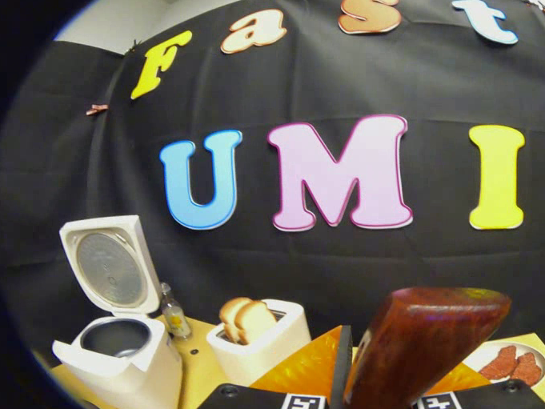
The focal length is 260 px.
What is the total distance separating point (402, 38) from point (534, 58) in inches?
17.38

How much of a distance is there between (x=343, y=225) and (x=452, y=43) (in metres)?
0.672

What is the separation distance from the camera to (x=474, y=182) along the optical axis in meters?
0.458

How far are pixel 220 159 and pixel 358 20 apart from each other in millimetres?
638

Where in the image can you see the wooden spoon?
(414, 367)

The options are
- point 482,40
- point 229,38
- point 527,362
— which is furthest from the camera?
point 229,38

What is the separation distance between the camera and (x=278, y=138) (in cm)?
66.4

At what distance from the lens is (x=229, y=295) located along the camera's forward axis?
2.504ft

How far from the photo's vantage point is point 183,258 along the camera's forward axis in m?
0.827

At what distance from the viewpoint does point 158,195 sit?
846mm

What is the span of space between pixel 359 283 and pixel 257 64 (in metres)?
0.782

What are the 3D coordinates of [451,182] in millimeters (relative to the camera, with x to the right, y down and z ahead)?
(406, -62, 483)

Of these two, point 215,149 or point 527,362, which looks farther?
point 215,149

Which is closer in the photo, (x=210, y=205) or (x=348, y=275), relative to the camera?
(x=348, y=275)

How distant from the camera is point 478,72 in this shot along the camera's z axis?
432mm

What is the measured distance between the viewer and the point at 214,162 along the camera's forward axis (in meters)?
0.758

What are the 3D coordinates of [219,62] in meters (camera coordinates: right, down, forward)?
(-0.235, -0.540, 0.762)

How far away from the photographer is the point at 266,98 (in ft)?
2.241
